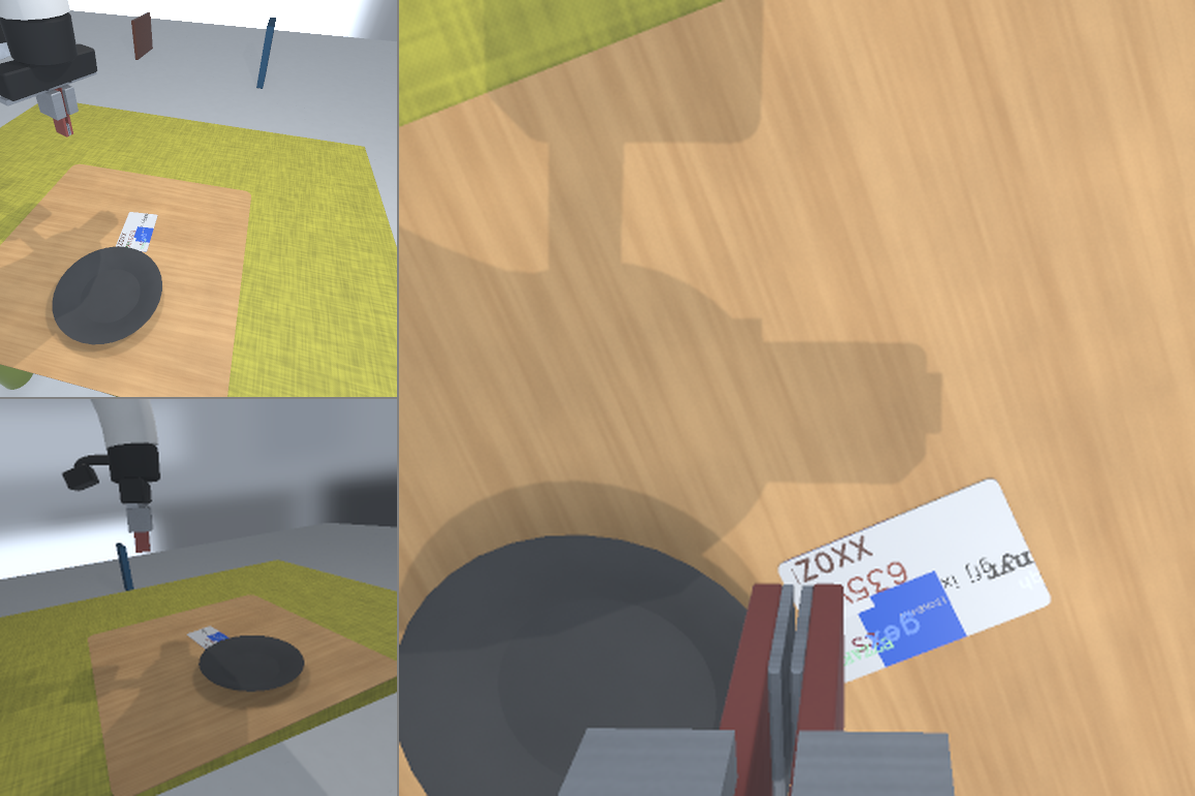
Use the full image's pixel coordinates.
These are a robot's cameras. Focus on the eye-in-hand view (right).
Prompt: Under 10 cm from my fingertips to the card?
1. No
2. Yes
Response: 1

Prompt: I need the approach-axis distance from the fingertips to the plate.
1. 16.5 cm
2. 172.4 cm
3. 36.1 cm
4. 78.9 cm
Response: 1

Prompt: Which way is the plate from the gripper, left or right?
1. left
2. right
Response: 1

